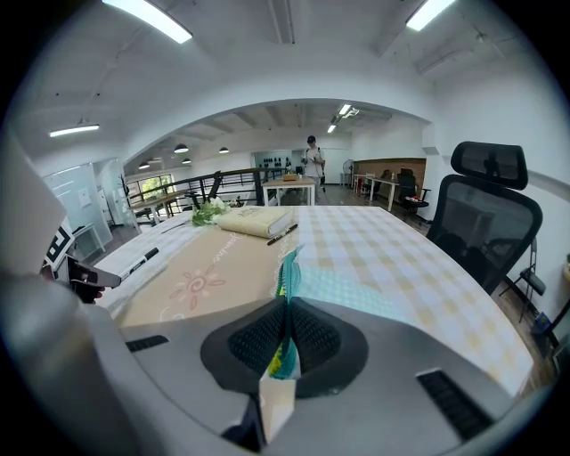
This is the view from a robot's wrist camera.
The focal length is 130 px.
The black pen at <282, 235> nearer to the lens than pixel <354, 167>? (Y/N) Y
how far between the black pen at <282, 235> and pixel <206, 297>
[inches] 10.1
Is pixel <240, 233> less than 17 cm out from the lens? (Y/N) N
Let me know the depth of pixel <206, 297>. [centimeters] 19.8
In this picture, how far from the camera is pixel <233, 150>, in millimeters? 4898
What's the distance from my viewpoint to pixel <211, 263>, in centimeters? 28.8
